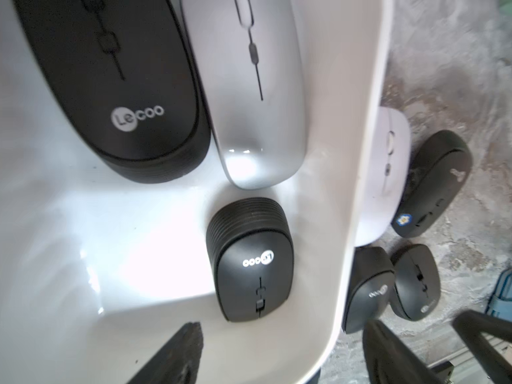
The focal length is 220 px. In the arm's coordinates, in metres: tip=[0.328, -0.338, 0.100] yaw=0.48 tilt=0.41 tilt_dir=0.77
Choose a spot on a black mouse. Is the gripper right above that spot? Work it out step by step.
Black mouse: at (441, 166)
Spot straight below the gripper: (250, 259)
Offset right in the picture ≈ 0.167 m
Offset up in the picture ≈ 0.043 m
Picture right, in the arm's axes = (cos(yaw), sin(yaw)) = (cos(0.48), sin(0.48)) = (0.887, 0.462)
Picture up, in the arm's axes = (-sin(yaw), cos(yaw)) = (-0.462, 0.887)
Move = offset right × picture right + offset up × picture up = 0.167 × (0.887, 0.462) + 0.043 × (-0.462, 0.887) = (0.128, 0.115) m
New position = tip + move = (0.328, -0.338) + (0.128, 0.115) = (0.456, -0.223) m
Length of the move = √(0.128² + 0.115²) = 0.172 m
Lined up (within 0.02 m)? 0.172 ≥ 0.02, so no
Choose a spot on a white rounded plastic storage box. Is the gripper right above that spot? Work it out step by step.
White rounded plastic storage box: at (90, 267)
Spot straight below the gripper: (250, 259)
Offset right in the picture ≈ -0.091 m
Offset up in the picture ≈ 0.000 m
Picture right, in the arm's axes = (cos(yaw), sin(yaw)) = (cos(0.48), sin(0.48)) = (0.887, 0.462)
Picture up, in the arm's axes = (-sin(yaw), cos(yaw)) = (-0.462, 0.887)
Move = offset right × picture right + offset up × picture up = -0.091 × (0.887, 0.462) + 0.000 × (-0.462, 0.887) = (-0.081, -0.042) m
New position = tip + move = (0.328, -0.338) + (-0.081, -0.042) = (0.247, -0.380) m
Length of the move = √((-0.081)² + (-0.042)²) = 0.091 m
Lined up (within 0.02 m)? 0.091 ≥ 0.02, so no
